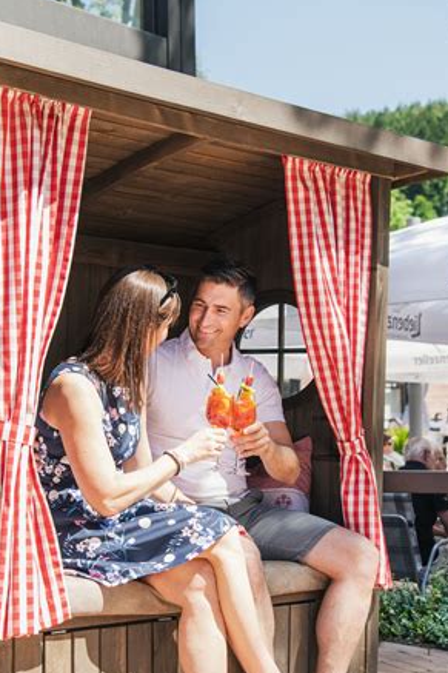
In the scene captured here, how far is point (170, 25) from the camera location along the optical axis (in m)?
5.65

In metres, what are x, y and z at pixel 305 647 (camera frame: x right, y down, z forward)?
(0.30, 1.15, 3.73)

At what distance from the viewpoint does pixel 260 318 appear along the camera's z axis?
16.1ft

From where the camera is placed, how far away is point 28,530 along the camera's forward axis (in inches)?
115

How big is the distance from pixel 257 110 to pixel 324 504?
169cm

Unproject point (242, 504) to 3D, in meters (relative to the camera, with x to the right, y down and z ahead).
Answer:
(0.07, 0.65, 3.98)

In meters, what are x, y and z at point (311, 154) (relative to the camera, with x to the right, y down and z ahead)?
(0.32, -0.66, 3.84)

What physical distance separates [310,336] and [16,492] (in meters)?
1.48

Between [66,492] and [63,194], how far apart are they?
0.93 metres

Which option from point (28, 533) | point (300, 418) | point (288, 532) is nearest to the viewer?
point (28, 533)

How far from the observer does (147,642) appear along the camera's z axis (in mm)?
3266

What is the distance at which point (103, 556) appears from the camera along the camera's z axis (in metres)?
3.15

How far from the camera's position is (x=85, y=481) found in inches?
119

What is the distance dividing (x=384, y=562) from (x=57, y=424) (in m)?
1.46

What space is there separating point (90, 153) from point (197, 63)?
224 cm

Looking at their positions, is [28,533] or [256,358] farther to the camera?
[256,358]

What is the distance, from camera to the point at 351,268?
13.2ft

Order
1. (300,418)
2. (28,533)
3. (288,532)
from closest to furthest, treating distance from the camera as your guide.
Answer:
(28,533)
(288,532)
(300,418)

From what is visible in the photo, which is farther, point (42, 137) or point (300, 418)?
point (300, 418)

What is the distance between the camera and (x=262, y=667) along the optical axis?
3.11 metres

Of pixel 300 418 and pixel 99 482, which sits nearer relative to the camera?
pixel 99 482

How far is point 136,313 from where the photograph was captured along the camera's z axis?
333 cm

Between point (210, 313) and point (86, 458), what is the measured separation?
1.26 metres
